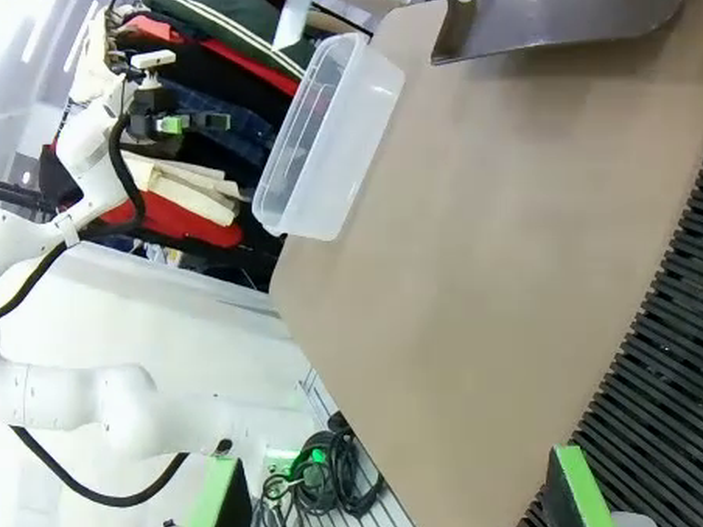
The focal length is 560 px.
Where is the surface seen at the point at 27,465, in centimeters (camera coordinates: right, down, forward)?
(-129.4, 76.5, 186.2)

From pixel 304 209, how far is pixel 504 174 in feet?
1.111

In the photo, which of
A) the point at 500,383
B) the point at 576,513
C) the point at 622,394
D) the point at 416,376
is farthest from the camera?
the point at 416,376

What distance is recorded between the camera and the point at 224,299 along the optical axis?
228.8 centimetres

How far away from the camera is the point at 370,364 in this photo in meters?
0.678

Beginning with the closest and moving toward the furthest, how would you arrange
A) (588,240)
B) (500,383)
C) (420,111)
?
1. (588,240)
2. (500,383)
3. (420,111)

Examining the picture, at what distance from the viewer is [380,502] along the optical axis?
79.6 cm

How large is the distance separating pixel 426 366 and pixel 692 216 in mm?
324

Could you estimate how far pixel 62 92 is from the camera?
209.90 inches

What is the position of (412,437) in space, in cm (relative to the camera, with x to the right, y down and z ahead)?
(6.3, 18.1, 56.2)

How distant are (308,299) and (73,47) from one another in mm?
5781

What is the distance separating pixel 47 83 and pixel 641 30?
6197 mm

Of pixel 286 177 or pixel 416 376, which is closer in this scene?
pixel 416 376

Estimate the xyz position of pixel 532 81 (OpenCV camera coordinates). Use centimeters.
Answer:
(19.2, -19.9, 56.4)

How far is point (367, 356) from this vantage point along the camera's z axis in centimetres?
69.3

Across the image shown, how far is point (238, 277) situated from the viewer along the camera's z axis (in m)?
2.547

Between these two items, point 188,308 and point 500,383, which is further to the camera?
point 188,308

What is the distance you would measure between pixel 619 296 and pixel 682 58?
212 mm

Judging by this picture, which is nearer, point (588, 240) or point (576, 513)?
point (576, 513)

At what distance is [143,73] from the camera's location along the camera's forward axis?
85.8cm

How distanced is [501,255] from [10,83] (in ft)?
16.327

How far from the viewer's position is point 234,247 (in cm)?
228.7

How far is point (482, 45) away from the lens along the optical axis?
0.627 m
